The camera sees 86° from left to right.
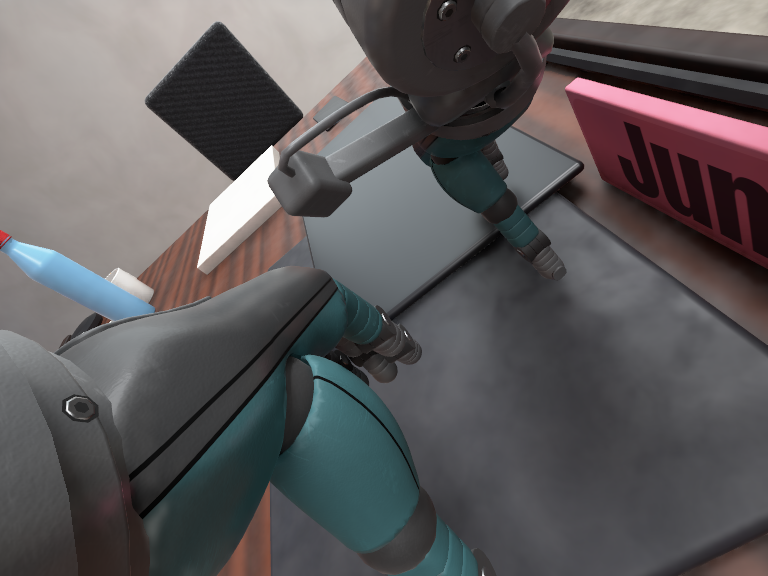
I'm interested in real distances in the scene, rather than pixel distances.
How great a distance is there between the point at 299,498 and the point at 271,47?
10.433 ft

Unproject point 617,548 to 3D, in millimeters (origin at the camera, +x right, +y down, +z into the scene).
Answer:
(106, 119, 188)

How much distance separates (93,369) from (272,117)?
2.053 meters

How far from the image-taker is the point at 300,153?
0.143m

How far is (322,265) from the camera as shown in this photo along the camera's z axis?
49.2cm

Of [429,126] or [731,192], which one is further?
[731,192]

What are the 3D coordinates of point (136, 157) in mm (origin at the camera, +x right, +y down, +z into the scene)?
(-1729, -912, 2892)

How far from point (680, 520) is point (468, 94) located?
0.656ft

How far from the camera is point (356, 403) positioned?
91mm

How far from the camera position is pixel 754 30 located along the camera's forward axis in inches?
50.41

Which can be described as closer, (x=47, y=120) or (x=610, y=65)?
(x=610, y=65)

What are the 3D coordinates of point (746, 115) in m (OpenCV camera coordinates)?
(0.253, -0.121, 0.289)

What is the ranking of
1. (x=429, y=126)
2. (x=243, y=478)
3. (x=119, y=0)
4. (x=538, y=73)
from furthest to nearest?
(x=119, y=0) > (x=429, y=126) > (x=538, y=73) > (x=243, y=478)

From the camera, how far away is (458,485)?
250 millimetres

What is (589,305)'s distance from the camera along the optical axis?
264mm

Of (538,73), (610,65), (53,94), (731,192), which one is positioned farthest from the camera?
(53,94)

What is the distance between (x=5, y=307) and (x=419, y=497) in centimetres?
434.9

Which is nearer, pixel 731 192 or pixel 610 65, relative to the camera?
pixel 731 192

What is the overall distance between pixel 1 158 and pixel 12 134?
0.192 meters

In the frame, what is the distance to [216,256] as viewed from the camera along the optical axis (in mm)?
796

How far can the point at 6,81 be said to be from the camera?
248.6 cm

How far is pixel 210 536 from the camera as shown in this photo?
6.1 centimetres

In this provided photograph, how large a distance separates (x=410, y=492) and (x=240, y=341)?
2.15 inches
